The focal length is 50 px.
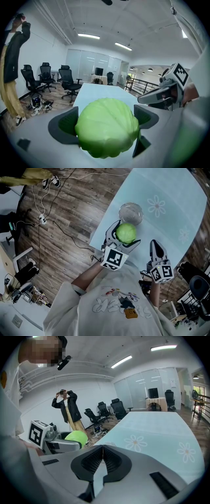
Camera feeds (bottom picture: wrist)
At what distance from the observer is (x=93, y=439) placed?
5.480 ft

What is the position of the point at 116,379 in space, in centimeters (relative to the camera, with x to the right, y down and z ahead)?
(89.9, -306.3, 315.2)

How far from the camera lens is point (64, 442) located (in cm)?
11.1

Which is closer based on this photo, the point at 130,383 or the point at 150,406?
the point at 150,406

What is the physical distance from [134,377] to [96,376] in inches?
94.21

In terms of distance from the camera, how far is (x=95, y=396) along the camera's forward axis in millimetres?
2803

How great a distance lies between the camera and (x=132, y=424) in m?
0.52

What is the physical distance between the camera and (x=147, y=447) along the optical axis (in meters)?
0.23

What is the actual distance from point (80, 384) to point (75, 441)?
3.10 meters

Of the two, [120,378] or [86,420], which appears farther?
[120,378]

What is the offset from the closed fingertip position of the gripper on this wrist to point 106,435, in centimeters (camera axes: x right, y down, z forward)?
(1.9, 10.9, 37.4)

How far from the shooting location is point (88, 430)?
98.90 inches

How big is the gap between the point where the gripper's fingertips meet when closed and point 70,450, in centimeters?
10.3

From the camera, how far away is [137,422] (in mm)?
516

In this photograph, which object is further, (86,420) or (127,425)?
(86,420)

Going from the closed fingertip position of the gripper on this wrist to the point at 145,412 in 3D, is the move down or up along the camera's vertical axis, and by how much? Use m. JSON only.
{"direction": "up", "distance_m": 0.168}

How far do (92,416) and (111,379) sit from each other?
3.52 m

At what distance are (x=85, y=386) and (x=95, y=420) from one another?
196.8 centimetres

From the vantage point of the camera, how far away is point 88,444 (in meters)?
1.53

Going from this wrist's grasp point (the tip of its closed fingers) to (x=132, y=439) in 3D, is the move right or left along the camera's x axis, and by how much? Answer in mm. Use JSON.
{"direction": "right", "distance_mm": 215}

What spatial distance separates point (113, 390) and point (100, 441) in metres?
4.15

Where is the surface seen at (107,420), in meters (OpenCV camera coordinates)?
(0.128, 0.086, 2.868)

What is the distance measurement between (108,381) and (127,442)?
4.31 metres

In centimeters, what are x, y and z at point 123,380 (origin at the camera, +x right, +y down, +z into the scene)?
(132.4, -274.9, 288.7)

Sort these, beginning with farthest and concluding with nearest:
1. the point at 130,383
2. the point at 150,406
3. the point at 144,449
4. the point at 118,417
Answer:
the point at 130,383 > the point at 150,406 > the point at 118,417 > the point at 144,449

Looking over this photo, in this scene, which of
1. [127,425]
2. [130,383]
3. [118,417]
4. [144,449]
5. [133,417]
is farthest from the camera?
[130,383]

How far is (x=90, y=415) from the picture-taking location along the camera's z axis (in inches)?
87.43
